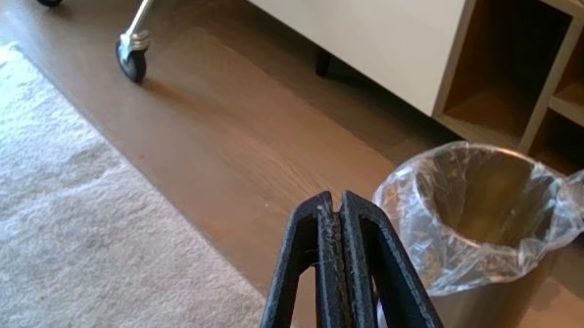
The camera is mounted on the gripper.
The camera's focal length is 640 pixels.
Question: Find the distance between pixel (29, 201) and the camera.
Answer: 1.13 m

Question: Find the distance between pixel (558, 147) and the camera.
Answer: 1.12 m

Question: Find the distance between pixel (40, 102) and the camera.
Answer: 1.36 m

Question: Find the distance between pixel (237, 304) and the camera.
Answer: 0.99 m

